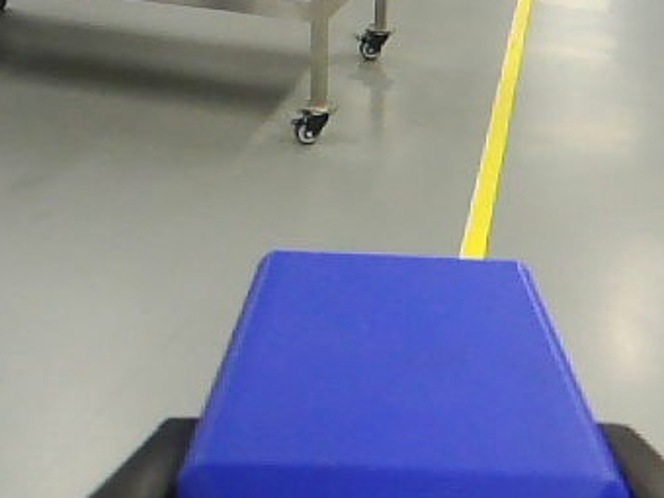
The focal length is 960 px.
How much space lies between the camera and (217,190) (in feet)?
7.751

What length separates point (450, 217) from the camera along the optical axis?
2.277m

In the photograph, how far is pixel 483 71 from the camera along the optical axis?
3131mm

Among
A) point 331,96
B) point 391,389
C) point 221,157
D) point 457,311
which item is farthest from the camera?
point 331,96

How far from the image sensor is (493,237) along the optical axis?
86.78 inches

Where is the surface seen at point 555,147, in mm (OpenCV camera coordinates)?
(619, -281, 2643)

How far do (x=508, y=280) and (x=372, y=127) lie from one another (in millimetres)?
2565

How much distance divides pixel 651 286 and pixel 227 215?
961 millimetres

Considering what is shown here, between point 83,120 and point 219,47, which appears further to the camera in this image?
point 219,47

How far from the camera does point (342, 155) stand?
2551 millimetres

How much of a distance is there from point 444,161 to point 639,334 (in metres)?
0.838

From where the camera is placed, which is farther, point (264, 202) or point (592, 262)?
point (264, 202)

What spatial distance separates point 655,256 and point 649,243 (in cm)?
6.0

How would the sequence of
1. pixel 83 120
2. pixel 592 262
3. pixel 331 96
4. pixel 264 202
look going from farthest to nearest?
1. pixel 331 96
2. pixel 83 120
3. pixel 264 202
4. pixel 592 262

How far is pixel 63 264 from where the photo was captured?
6.778 feet

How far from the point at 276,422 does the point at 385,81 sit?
297.7cm

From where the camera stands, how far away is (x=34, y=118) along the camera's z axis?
2.713 m

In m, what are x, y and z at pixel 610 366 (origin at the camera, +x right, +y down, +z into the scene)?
(0.524, 0.221, 1.792)

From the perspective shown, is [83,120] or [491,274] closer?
[491,274]

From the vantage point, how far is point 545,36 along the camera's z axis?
3464mm

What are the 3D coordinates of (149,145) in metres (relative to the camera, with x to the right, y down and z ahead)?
(-0.472, -0.270, 2.583)

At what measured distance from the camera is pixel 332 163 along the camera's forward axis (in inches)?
99.04

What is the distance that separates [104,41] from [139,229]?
4.152 ft
